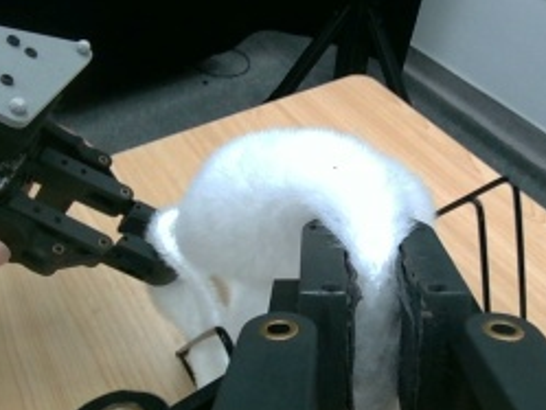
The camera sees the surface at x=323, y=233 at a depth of 0.103 meters.
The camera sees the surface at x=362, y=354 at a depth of 0.088 meters.
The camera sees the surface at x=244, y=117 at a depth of 0.544 meters.
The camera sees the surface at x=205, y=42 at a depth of 1.659 meters.
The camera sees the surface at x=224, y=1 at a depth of 1.589 meters.
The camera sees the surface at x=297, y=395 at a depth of 0.055 meters.
